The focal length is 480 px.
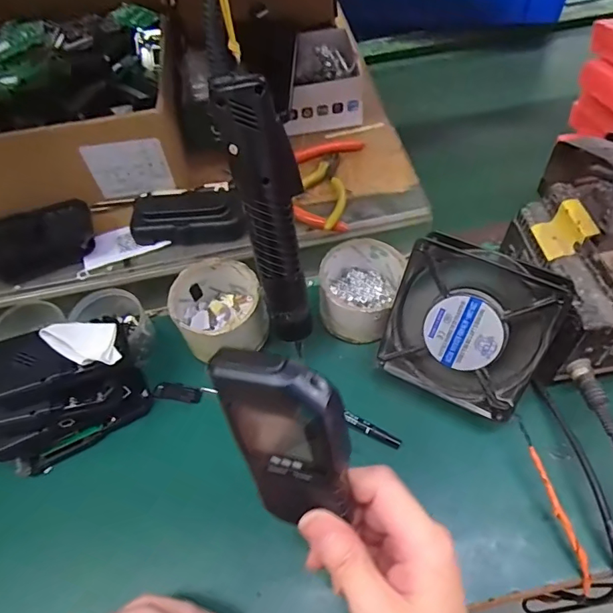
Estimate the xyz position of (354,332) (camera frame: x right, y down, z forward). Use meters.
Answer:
(0.045, 0.025, 0.436)

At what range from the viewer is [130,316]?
0.482 metres

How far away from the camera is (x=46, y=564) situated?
0.465m

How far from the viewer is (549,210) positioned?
407mm

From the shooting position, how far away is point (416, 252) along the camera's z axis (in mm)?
370

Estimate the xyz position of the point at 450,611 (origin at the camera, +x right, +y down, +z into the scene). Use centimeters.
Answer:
(7.2, 15.2, 22.2)

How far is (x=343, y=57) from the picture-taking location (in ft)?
1.713

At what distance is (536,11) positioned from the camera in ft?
2.322

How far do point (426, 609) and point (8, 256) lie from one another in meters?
0.450

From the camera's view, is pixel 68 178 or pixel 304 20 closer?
pixel 304 20

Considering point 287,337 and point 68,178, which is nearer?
point 287,337

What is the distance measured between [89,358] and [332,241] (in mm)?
231

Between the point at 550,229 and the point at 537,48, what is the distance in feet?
1.611

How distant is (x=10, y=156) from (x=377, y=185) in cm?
42.2

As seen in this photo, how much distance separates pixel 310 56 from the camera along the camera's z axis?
0.522 metres

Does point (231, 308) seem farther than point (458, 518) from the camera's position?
Yes

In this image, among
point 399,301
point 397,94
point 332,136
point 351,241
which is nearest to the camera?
point 399,301

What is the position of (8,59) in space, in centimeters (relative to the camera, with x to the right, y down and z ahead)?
(-37.0, -30.4, 64.0)

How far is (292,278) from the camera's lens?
0.378m

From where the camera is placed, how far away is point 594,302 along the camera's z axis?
13.75 inches

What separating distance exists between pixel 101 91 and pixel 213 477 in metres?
0.459

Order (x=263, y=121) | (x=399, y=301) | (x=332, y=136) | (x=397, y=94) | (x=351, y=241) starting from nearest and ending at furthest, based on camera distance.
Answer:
(x=263, y=121)
(x=399, y=301)
(x=351, y=241)
(x=332, y=136)
(x=397, y=94)

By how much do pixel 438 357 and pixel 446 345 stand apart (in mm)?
12
